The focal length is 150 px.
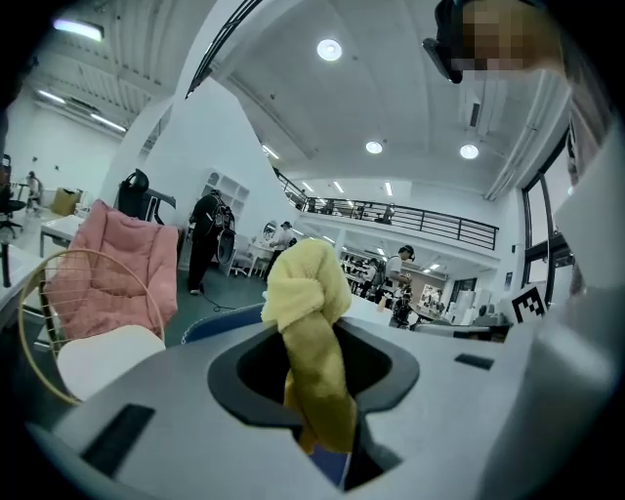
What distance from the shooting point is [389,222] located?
5.123 meters

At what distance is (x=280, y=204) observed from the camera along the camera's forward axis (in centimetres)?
421.5

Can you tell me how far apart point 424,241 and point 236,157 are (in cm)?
578.1

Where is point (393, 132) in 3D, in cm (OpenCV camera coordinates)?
(292.0, -412.2, 409.7)

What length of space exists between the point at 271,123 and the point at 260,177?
443.5 centimetres

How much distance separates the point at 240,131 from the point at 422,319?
15.768 ft

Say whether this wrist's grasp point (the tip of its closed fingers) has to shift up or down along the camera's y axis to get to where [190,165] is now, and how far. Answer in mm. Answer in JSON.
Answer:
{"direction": "up", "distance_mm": 1498}

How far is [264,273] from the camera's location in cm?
387.0

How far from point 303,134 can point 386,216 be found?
5.129 metres

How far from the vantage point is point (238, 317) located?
325 millimetres

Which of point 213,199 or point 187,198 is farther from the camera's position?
point 187,198

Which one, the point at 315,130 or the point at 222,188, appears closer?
the point at 222,188

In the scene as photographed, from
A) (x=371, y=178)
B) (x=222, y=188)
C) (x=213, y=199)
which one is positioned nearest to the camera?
(x=213, y=199)

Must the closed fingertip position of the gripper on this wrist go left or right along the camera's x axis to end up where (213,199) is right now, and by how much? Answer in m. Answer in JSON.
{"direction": "left", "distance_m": 1.328}

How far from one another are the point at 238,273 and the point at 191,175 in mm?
2299

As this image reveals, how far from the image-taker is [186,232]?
2.058 metres

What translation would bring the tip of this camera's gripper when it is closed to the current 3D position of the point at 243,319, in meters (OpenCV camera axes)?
(-0.184, 0.136, 0.229)

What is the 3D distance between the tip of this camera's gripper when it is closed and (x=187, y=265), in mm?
2929

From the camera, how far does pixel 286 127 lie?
18.102ft

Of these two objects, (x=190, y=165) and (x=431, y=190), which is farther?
(x=431, y=190)

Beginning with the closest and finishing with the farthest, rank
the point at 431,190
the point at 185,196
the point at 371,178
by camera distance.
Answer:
the point at 185,196
the point at 431,190
the point at 371,178

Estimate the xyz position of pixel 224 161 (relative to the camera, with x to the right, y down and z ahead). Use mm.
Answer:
(-1754, -1713, 2458)

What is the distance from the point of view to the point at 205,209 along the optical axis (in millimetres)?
1684

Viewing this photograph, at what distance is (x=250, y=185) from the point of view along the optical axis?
3.134 metres

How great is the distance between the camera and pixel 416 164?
4652 millimetres

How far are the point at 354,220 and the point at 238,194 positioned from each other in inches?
166.14

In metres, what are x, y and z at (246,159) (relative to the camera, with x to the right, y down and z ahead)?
(-1.456, -1.956, 2.862)
